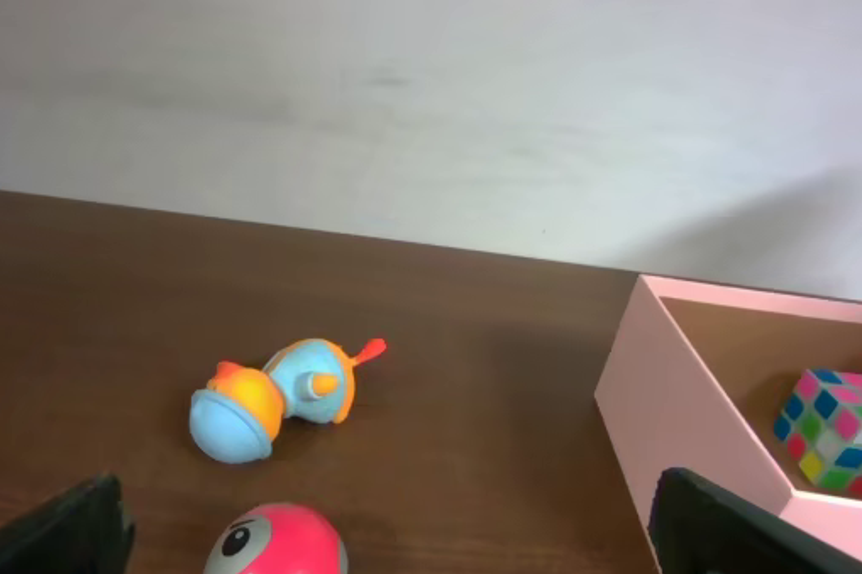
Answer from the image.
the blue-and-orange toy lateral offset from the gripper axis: Left 0.055 m
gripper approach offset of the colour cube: 0.187 m
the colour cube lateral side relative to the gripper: Right
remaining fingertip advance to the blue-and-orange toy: 0.203 m
